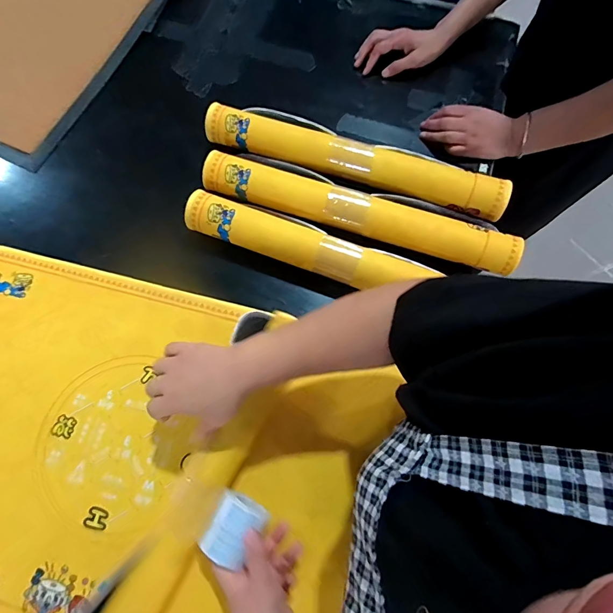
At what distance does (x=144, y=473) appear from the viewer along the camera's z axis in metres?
0.507

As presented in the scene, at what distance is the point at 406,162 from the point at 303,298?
26.7 cm

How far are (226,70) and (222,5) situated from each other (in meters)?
0.165

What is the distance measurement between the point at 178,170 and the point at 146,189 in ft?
0.210

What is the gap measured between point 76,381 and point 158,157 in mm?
398

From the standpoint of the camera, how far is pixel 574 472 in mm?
181

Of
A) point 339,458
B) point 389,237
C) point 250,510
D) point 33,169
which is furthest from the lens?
point 33,169

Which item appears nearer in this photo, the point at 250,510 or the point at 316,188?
the point at 250,510

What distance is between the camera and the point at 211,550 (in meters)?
0.435

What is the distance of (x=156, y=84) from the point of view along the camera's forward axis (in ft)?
2.279

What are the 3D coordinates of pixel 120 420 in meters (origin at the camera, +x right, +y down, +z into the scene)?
(-0.261, 0.159, 0.528)

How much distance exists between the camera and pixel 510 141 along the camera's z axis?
0.623 meters

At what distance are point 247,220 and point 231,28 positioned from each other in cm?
45.2

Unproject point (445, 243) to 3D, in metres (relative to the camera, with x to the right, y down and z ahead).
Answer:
(0.208, -0.095, 0.566)

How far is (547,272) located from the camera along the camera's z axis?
157.2 centimetres

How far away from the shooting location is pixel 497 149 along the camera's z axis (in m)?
0.634

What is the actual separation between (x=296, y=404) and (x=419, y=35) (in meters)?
0.656

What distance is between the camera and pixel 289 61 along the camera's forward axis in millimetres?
713

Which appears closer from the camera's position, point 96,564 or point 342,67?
point 96,564

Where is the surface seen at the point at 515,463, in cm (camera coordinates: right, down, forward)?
(11.4, 8.5, 20.5)

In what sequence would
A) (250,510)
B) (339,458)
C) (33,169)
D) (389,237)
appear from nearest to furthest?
1. (250,510)
2. (339,458)
3. (389,237)
4. (33,169)

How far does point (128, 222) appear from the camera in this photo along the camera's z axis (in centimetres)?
63.9

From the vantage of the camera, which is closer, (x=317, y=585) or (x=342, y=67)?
(x=317, y=585)
